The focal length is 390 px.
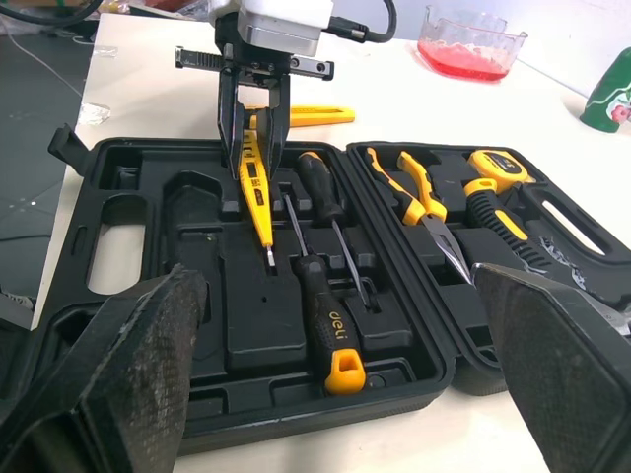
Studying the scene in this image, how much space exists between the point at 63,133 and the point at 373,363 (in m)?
0.233

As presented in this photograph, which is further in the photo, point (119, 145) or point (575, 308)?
point (119, 145)

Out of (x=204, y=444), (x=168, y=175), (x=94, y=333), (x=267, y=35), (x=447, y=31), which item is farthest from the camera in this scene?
(x=447, y=31)

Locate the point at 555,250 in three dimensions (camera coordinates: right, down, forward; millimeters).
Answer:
(179, 12, 288)

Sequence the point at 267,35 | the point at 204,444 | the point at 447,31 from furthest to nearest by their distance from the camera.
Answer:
the point at 447,31 > the point at 267,35 > the point at 204,444

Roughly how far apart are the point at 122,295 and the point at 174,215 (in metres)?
0.195

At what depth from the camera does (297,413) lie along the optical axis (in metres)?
0.166

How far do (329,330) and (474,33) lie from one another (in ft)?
2.237

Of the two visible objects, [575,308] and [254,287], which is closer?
[575,308]

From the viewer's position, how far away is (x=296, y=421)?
0.167 meters

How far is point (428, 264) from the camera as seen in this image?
25.3 cm

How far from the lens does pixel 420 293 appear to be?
0.225 metres

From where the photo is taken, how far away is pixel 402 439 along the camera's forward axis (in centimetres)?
18.6

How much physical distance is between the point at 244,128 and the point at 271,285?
0.395 ft

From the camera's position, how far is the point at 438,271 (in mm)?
256

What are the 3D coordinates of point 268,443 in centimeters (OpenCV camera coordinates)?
(-2.0, 9.3, 17.4)

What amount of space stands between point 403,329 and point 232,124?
0.578ft

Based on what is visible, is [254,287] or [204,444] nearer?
[204,444]

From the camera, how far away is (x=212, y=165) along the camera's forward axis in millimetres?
300

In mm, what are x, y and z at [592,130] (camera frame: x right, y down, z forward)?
(435, -163, 609)

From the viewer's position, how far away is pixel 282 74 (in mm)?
287

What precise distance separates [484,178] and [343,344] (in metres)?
0.230

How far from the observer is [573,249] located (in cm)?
29.3
